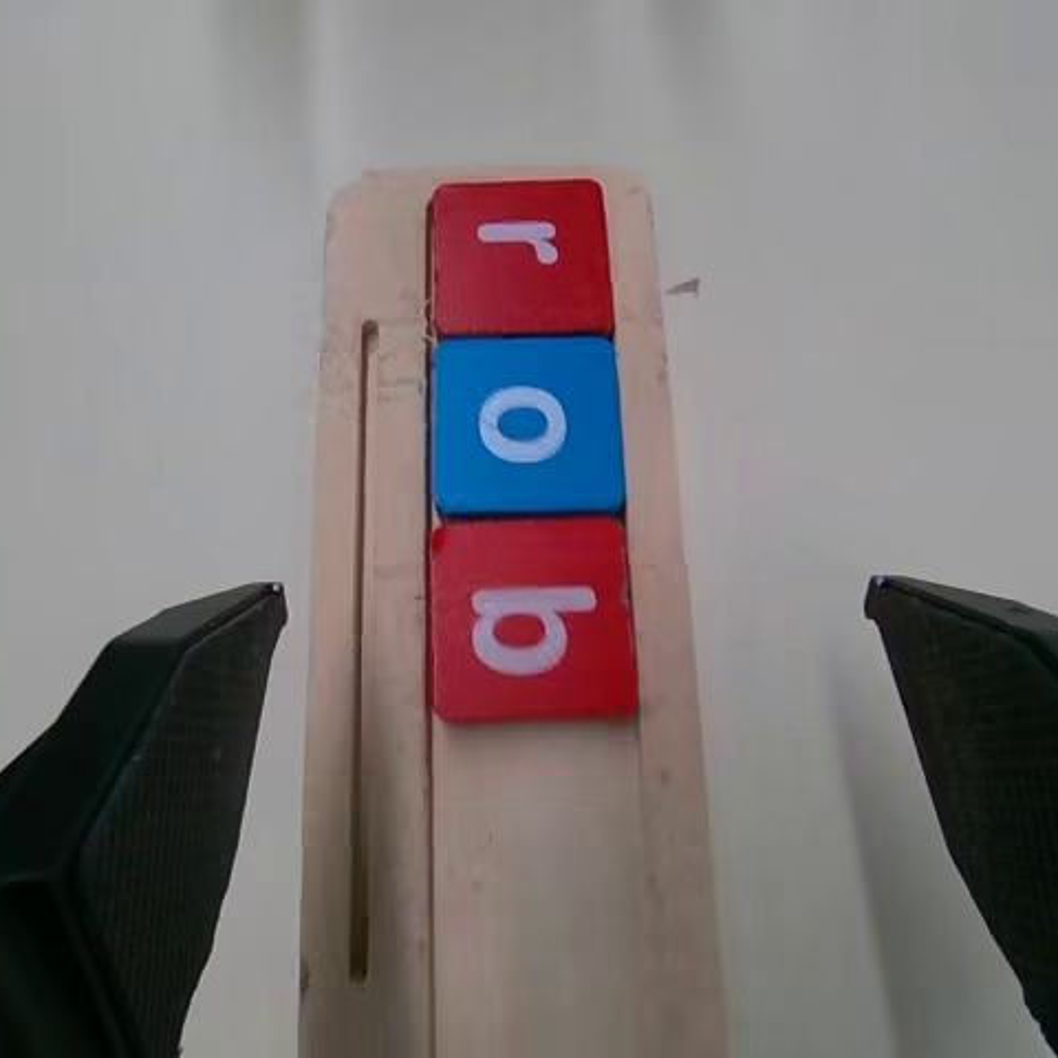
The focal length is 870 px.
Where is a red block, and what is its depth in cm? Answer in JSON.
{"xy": [530, 594], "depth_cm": 13.7}
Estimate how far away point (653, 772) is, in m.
0.135
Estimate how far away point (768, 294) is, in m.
0.164
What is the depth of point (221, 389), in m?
0.156
